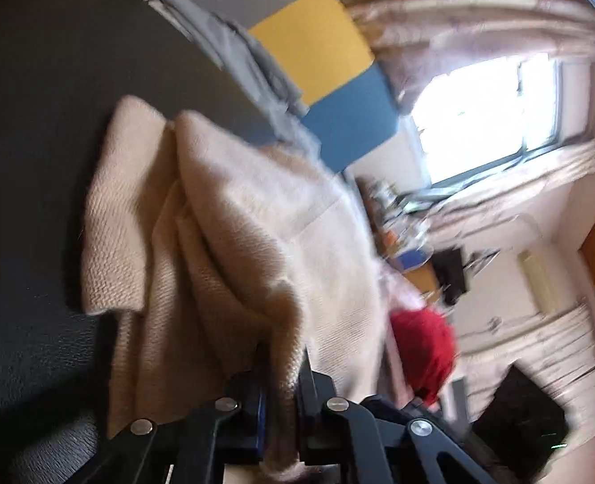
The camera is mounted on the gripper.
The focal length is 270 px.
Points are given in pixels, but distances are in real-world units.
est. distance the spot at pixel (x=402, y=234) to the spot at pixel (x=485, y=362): 230 centimetres
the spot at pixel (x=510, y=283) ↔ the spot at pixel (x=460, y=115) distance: 232 centimetres
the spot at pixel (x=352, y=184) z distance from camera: 124 centimetres
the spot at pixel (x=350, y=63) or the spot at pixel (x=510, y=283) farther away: The spot at pixel (x=510, y=283)
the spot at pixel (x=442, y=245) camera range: 236 centimetres
